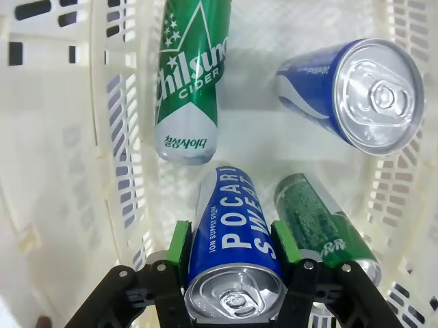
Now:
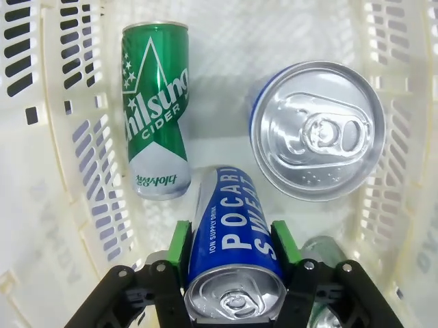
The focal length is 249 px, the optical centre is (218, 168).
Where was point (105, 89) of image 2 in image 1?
[136, 50]
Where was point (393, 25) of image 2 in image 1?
[414, 28]
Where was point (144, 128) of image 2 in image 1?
[183, 87]
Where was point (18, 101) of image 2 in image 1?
[66, 34]
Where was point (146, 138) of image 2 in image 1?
[183, 98]
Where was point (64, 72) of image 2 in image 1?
[108, 20]
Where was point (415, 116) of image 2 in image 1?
[429, 106]
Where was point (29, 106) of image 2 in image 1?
[72, 44]
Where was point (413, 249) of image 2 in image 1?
[423, 224]
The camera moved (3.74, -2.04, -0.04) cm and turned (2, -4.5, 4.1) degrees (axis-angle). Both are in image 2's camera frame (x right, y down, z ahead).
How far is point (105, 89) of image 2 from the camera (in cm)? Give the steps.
Match in image 1: (136, 50)
Lens distortion: too large to triangulate
Estimated depth ≈ 19.8 cm
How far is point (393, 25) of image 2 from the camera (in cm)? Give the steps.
Match in image 1: (414, 28)
Lens distortion: too large to triangulate
Estimated depth ≈ 12.5 cm
